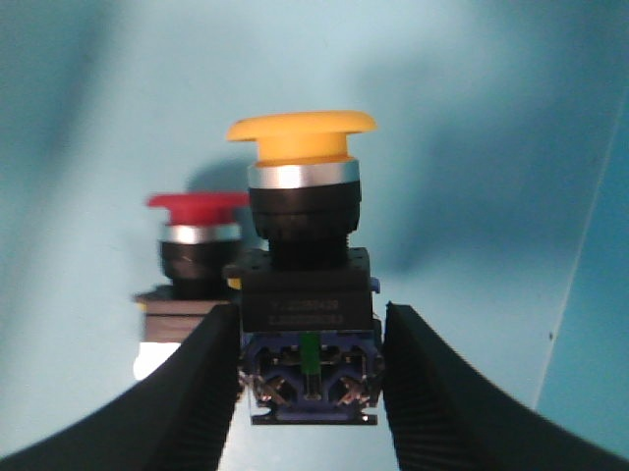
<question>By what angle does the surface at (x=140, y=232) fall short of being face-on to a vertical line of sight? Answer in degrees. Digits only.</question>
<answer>0</answer>
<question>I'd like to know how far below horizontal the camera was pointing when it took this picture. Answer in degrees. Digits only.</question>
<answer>89</answer>
